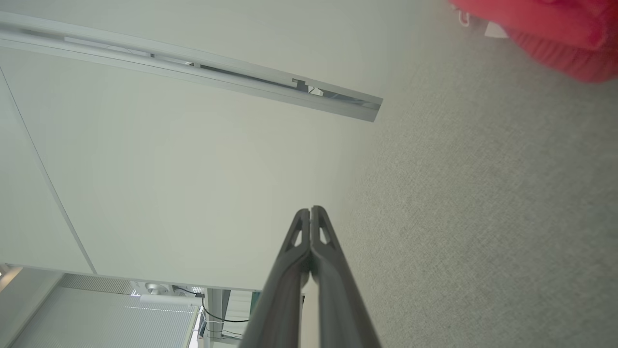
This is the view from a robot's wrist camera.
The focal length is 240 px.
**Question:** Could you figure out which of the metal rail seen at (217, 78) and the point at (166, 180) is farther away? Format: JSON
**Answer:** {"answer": "point at (166, 180)"}

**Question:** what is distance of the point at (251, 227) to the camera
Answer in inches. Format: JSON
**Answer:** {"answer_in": 35.1}

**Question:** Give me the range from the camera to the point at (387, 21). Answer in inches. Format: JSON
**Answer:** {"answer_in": 21.7}

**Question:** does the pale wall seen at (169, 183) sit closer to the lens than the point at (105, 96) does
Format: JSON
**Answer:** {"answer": false}

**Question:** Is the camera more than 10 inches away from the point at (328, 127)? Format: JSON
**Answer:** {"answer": true}

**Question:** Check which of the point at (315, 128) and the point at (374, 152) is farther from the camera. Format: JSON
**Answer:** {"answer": "point at (315, 128)"}

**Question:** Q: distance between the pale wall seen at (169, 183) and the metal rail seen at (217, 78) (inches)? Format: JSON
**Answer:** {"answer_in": 15.2}

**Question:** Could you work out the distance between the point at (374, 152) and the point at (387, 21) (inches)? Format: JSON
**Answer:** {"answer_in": 15.5}

